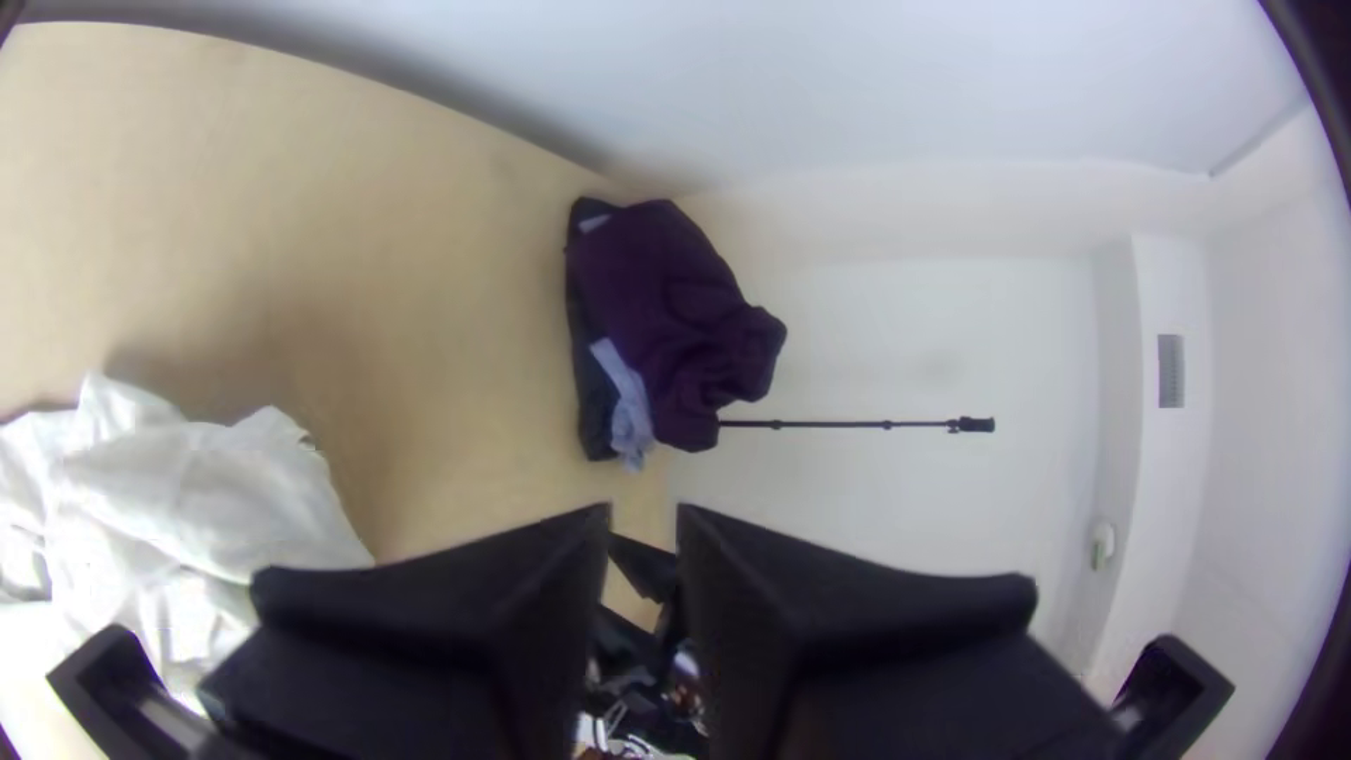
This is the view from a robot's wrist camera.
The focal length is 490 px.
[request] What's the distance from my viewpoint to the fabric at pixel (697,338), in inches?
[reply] Along the camera's viewing axis, the fabric at pixel (697,338) is 20.3 in out.
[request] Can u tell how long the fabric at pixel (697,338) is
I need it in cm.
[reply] The physical length of the fabric at pixel (697,338) comes to roughly 24.8 cm.
